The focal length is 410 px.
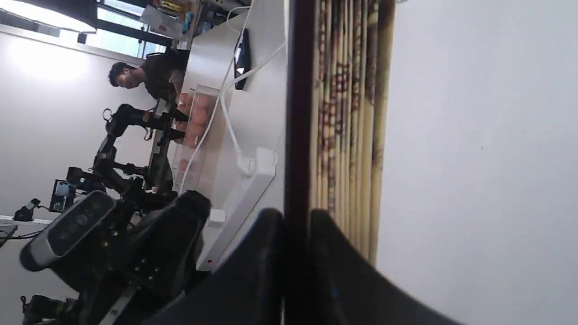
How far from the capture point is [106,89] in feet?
11.83

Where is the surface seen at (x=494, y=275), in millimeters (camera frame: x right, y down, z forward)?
(130, 87, 265)

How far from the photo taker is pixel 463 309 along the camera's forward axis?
0.925 ft

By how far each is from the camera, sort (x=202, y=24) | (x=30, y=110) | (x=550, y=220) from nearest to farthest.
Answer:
(x=550, y=220) → (x=202, y=24) → (x=30, y=110)

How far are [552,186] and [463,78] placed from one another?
0.368ft

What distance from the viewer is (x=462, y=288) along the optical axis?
28.6 cm

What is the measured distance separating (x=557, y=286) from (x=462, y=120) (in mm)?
131

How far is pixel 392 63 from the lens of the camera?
0.42 meters

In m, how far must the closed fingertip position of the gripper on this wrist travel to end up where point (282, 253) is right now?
0.03

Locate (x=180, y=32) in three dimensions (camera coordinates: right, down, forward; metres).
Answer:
(-0.758, -0.732, 2.801)

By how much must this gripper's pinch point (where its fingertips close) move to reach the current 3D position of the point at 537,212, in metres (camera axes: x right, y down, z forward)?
(0.146, 0.014, 0.125)

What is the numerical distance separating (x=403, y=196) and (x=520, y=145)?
0.12 metres

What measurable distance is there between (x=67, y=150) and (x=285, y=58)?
10.917 feet

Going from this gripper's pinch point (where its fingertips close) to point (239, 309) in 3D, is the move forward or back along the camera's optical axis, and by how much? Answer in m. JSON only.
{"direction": "back", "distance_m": 0.056}

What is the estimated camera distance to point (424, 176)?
342 millimetres

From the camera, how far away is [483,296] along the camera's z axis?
0.884 feet

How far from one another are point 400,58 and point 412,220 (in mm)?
159

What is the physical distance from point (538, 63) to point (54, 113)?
3858 mm

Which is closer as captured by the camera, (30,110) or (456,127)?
(456,127)

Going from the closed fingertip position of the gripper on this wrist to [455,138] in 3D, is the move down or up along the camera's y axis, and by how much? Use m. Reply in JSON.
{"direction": "up", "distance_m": 0.031}

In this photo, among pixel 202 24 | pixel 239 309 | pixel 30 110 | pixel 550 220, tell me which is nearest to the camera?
pixel 239 309

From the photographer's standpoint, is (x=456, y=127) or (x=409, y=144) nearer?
(x=456, y=127)

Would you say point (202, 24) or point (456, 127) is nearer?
point (456, 127)

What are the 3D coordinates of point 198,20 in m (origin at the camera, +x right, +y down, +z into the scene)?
(-0.623, -0.795, 2.724)

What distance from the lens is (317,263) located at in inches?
3.38

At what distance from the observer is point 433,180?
1.091 ft

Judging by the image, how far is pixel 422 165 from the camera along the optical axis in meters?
0.35
